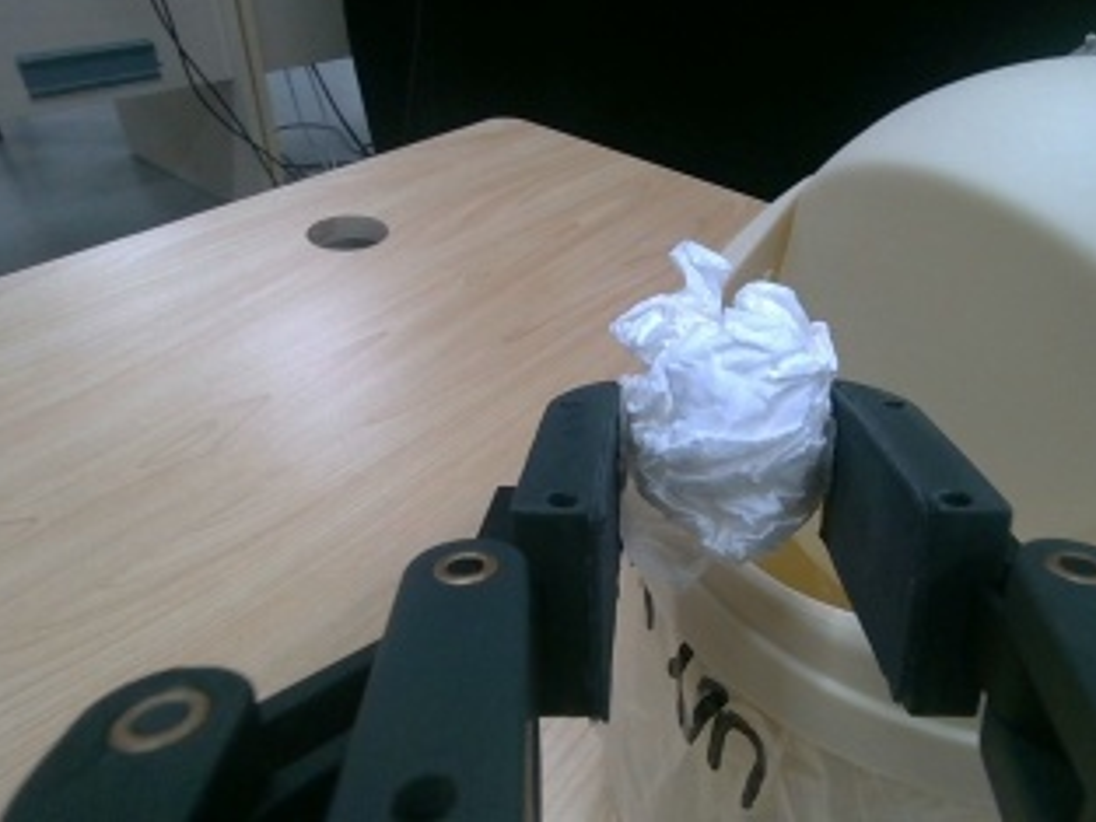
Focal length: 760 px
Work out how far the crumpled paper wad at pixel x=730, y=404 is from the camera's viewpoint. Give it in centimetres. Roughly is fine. 10 cm
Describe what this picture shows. A black robotic gripper holds a crumpled white wad near the opening of a cream-colored container, with a light wood tabletop beside it and some cables in the background.
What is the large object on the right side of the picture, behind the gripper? a cream-colored plastic bin
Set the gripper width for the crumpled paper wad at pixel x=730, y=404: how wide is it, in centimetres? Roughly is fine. 4 cm
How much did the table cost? The photo doesn't show what the table cost, so I can't tell.
